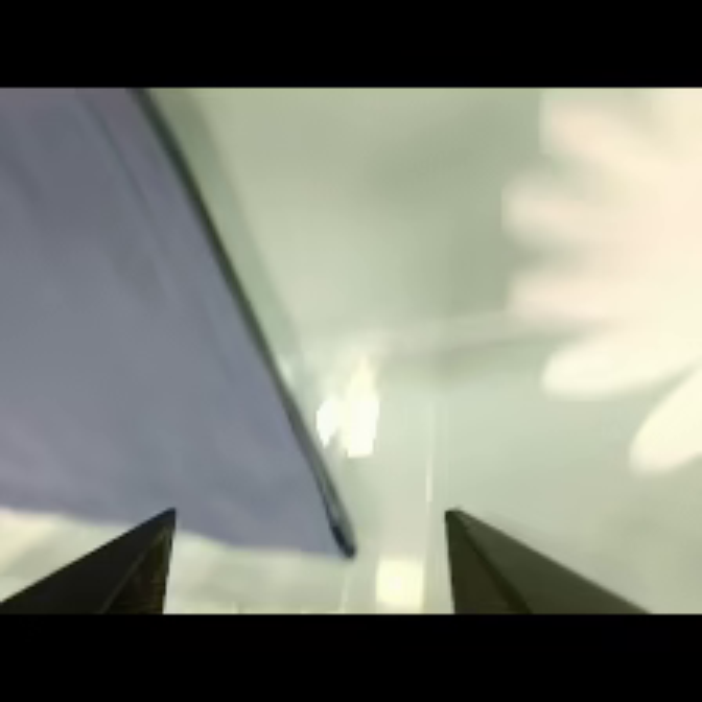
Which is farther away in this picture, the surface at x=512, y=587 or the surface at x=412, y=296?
The surface at x=412, y=296.
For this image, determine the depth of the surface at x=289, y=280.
Approx. 202 mm.
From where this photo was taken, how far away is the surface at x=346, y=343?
Approx. 209 mm.
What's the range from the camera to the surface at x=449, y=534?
Approx. 192 mm.
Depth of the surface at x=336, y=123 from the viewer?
Approx. 168 mm.
